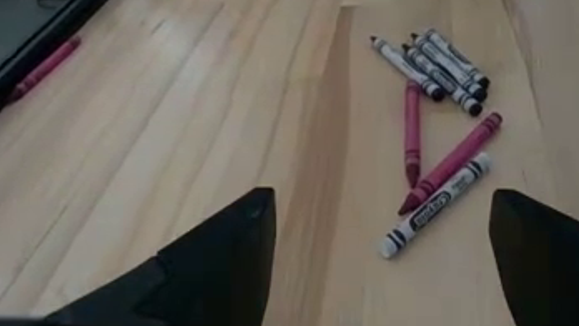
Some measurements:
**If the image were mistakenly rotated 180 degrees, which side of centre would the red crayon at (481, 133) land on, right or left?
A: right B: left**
B

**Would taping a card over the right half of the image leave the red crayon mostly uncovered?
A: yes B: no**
B

